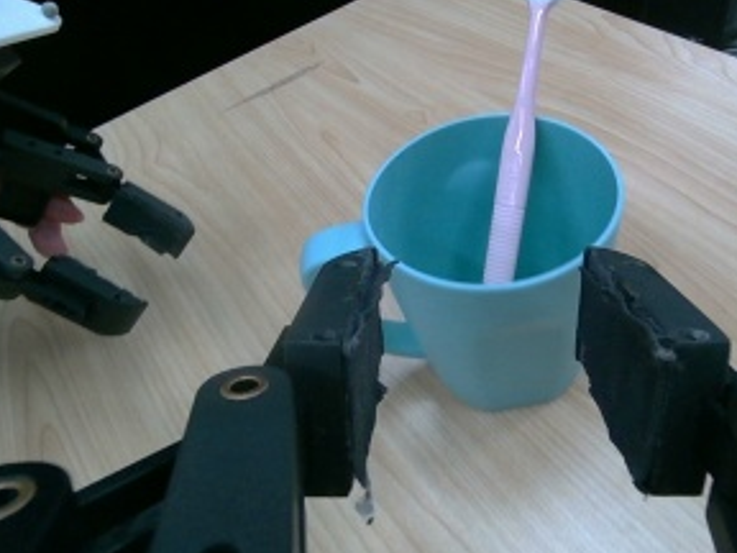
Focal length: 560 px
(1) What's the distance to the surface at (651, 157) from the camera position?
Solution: About 31.3 cm
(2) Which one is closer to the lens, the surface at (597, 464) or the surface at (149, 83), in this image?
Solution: The surface at (597, 464)
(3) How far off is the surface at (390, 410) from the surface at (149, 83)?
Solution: About 76.5 cm
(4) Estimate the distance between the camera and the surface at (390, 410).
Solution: About 25.5 cm
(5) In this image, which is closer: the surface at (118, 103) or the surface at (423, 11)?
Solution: The surface at (423, 11)
